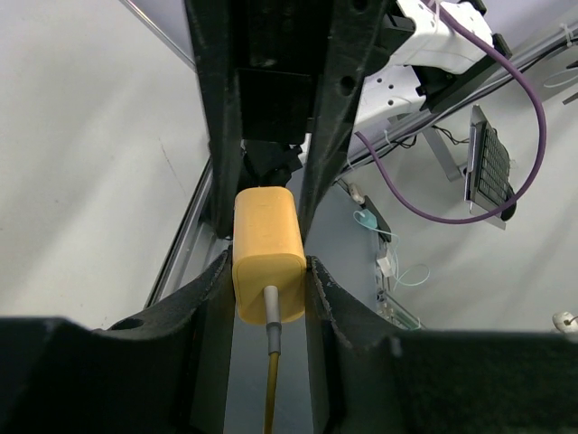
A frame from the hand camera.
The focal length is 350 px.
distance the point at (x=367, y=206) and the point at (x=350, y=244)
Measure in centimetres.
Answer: Roughly 18.6cm.
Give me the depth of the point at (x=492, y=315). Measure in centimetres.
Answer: Roughly 107.3cm.
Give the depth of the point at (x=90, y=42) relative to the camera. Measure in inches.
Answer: Roughly 20.0in.
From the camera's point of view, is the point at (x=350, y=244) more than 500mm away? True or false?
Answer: True.
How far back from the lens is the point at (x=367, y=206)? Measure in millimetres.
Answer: Roughly 1004mm.
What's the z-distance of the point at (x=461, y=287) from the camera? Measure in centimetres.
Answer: Roughly 107.6cm.
